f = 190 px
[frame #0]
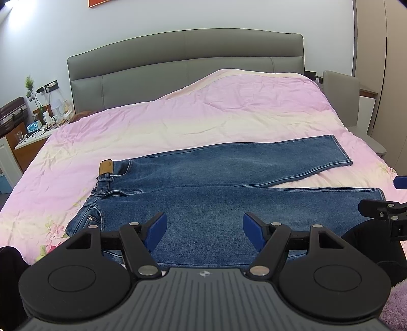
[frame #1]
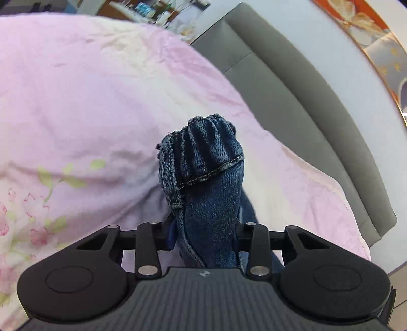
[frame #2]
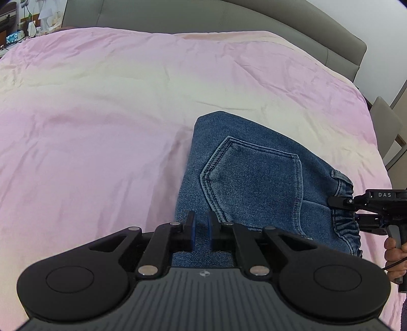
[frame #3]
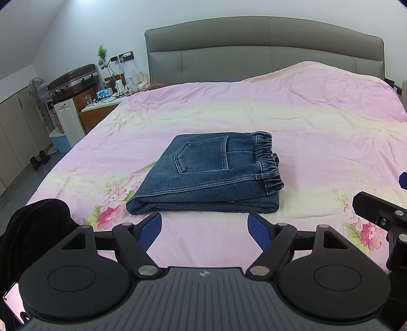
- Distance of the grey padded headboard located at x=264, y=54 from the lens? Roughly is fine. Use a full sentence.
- The grey padded headboard located at x=264, y=54 appears at a camera distance of 1049 mm.
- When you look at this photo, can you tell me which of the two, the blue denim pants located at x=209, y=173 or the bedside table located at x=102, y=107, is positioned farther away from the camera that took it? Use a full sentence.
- Depth comparison of the blue denim pants located at x=209, y=173 and the bedside table located at x=102, y=107: the farther is the bedside table.
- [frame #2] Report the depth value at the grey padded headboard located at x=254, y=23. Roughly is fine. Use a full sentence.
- Relative to the camera, the grey padded headboard located at x=254, y=23 sits at a depth of 715 mm.
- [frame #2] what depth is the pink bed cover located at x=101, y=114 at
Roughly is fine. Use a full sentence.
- Judging by eye, the pink bed cover located at x=101, y=114 is 275 mm from the camera.
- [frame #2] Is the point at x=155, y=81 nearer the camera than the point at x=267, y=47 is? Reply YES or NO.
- YES
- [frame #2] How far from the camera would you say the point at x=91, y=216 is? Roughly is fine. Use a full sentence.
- Seen from the camera, the point at x=91, y=216 lies at a depth of 189 mm.
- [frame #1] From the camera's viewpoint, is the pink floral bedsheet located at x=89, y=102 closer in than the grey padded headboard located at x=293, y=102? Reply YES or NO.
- YES
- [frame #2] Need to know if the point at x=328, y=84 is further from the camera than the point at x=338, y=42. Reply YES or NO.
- NO
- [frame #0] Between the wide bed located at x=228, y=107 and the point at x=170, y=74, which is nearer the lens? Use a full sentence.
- Comparing the point at x=170, y=74 and the wide bed located at x=228, y=107, the smaller distance from the camera belongs to the wide bed located at x=228, y=107.
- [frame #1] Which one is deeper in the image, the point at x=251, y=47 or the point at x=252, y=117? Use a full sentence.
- As for the point at x=252, y=117 and the point at x=251, y=47, the farther away is the point at x=251, y=47.
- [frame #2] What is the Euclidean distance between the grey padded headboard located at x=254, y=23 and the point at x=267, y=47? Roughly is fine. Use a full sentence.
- Measured point to point, the grey padded headboard located at x=254, y=23 and the point at x=267, y=47 are 273 mm apart.
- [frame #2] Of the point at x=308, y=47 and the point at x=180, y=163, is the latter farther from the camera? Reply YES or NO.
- NO
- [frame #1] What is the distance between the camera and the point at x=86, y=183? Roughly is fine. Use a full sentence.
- In camera coordinates, the point at x=86, y=183 has a depth of 158 mm.
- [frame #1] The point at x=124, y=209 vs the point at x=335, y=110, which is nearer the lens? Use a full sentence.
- Weighing the point at x=124, y=209 against the point at x=335, y=110 for camera distance, the nearer is the point at x=124, y=209.
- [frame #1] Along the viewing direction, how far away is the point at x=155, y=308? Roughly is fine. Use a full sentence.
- In camera coordinates, the point at x=155, y=308 has a depth of 41 mm.
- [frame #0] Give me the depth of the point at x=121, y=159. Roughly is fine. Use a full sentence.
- The estimated depth of the point at x=121, y=159 from the camera is 595 mm.
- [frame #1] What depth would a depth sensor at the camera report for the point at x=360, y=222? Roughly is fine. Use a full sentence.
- Along the camera's viewing axis, the point at x=360, y=222 is 914 mm out.
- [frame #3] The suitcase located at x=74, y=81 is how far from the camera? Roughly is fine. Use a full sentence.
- Measured from the camera, the suitcase located at x=74, y=81 is 1339 mm away.
